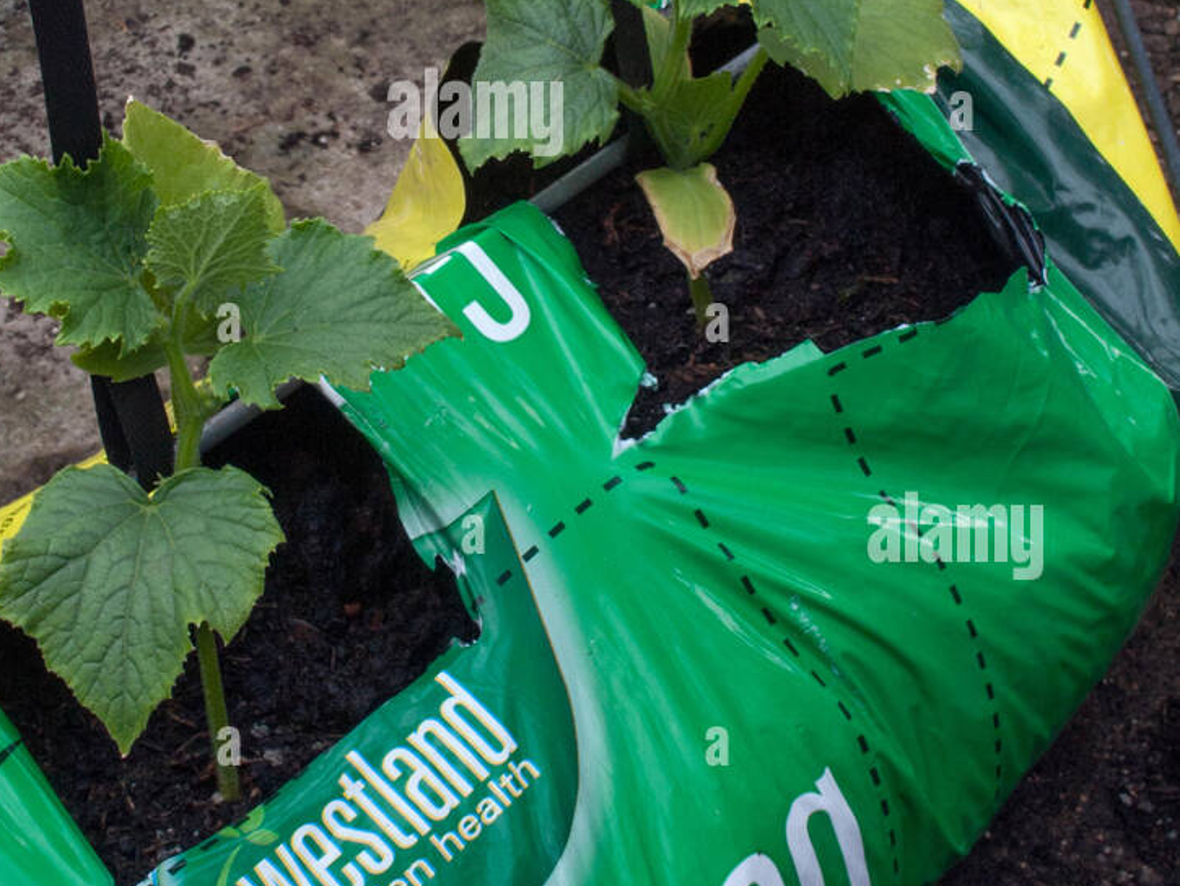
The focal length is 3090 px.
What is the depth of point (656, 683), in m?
1.610
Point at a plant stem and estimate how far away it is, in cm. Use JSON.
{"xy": [204, 631], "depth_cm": 156.7}
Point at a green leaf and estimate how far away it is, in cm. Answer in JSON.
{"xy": [134, 578], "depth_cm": 147.4}
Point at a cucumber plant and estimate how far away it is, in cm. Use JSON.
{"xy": [145, 315], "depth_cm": 152.3}
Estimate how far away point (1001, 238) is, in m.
1.788
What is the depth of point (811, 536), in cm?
167.2
